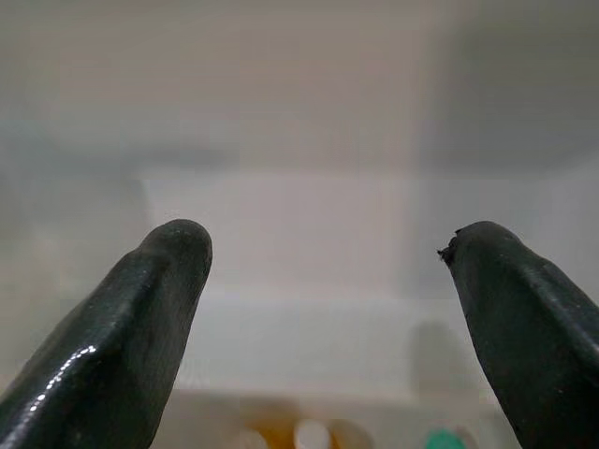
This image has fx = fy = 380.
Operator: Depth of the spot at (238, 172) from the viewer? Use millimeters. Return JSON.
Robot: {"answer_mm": 199}
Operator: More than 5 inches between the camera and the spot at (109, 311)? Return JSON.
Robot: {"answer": false}
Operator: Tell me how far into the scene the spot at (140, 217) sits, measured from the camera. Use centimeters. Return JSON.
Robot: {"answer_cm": 21.7}
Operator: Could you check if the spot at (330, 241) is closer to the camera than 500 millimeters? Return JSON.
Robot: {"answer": true}
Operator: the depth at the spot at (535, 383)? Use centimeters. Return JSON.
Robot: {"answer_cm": 6.6}
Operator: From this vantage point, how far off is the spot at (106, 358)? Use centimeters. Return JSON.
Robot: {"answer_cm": 5.6}
